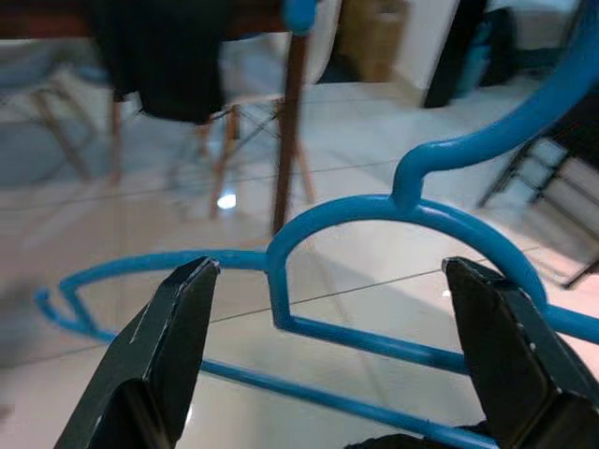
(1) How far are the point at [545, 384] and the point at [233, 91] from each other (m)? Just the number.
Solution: 0.938
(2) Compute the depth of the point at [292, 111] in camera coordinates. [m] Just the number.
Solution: 0.867
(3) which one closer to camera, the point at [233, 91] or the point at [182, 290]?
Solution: point at [182, 290]
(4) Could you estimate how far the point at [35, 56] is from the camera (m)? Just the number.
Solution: 0.853
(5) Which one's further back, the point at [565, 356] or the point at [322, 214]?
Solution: point at [322, 214]
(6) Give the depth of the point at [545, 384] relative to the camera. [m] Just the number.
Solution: 0.066
